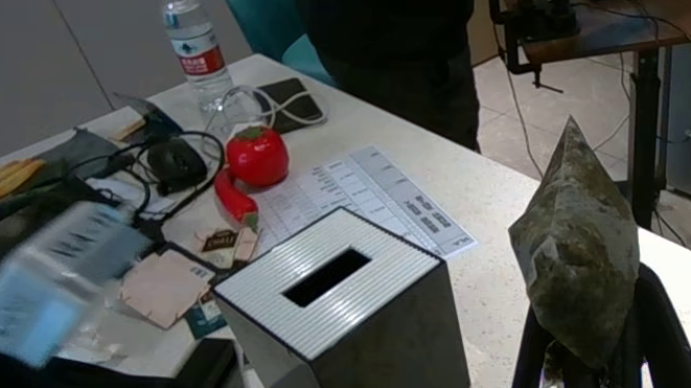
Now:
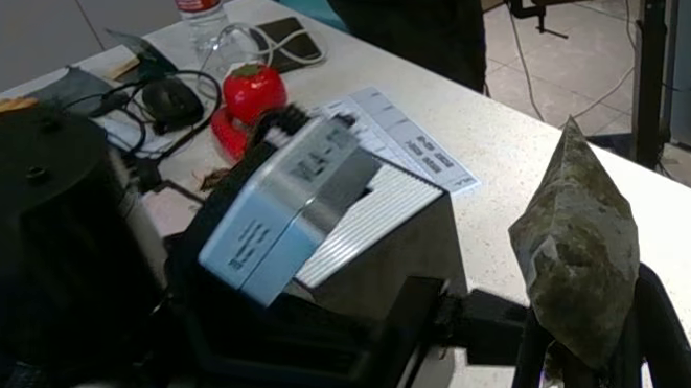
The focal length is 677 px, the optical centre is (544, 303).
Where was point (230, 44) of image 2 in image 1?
[234, 105]
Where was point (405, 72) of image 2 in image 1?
[403, 132]
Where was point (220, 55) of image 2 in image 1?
[223, 116]
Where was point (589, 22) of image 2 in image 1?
[584, 71]
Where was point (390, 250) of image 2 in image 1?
[388, 319]
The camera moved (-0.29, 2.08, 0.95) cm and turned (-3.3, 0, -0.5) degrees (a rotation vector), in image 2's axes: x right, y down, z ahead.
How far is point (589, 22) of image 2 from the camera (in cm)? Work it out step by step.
Match in image 1: (584, 71)
Lens distortion: small
With the camera's turn undone = (584, 71) rotated by (3.3, 0, 0.5) degrees = (587, 27)
Shift in y = 27 - 22 = 5 px, too small to triangulate
Estimated depth ≈ 280.4 cm
